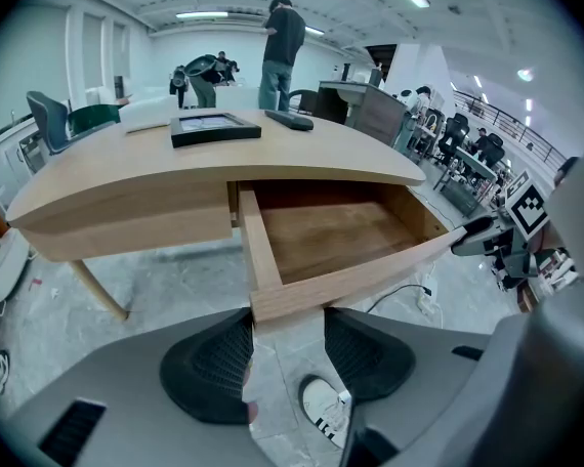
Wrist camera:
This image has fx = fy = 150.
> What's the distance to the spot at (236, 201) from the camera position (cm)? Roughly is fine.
Around 20 cm
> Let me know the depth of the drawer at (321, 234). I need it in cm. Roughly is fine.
Around 18 cm
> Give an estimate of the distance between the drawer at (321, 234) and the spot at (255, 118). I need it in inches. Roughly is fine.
Around 12 in
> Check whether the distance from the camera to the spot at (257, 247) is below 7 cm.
No
